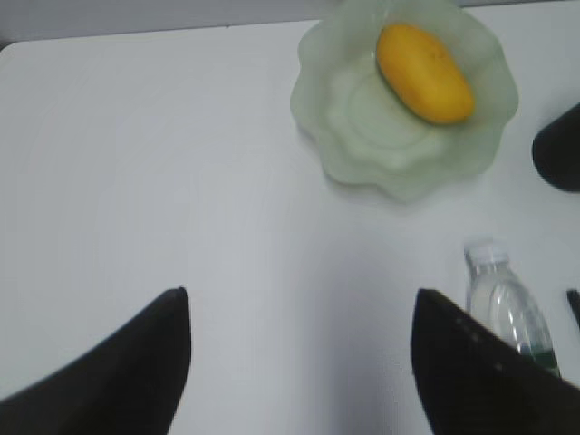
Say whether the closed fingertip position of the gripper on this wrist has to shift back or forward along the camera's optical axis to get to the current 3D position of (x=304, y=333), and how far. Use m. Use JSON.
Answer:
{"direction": "forward", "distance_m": 0.306}

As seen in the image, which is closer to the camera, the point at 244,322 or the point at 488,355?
the point at 488,355

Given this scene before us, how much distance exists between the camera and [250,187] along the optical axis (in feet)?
1.502

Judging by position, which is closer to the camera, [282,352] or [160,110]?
[282,352]

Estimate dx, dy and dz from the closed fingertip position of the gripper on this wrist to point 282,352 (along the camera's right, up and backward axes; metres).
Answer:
(-0.010, -0.108, -0.303)

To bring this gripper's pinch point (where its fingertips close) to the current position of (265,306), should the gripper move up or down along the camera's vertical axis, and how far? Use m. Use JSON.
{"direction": "down", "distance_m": 0.066}

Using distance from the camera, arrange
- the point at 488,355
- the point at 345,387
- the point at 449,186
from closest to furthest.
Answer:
the point at 488,355 → the point at 345,387 → the point at 449,186

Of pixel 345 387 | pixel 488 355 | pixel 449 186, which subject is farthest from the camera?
pixel 449 186

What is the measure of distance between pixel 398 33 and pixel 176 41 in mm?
239

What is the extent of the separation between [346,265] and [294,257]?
0.169ft

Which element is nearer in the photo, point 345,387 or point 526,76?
point 345,387

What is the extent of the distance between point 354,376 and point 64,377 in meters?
0.378

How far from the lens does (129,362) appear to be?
0.271 feet

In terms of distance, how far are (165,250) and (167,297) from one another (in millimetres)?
349

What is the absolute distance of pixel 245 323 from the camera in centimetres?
42.9

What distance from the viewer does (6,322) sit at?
0.434 meters

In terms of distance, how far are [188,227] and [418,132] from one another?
255mm

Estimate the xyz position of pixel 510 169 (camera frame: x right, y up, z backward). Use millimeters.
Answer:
(223, 32, -456)

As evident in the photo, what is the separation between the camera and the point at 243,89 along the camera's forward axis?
1.578 ft

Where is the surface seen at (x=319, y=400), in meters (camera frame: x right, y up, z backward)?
(0.027, -0.183, -0.413)

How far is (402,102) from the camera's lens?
469 mm

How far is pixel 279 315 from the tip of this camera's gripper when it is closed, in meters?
0.319

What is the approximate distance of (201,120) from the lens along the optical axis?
47.5 cm

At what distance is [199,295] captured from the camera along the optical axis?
1.430ft

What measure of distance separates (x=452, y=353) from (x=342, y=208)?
1.179 feet

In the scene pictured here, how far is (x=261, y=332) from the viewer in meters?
0.427

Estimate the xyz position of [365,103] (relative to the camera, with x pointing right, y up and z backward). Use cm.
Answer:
(8.0, 10.4, -47.2)
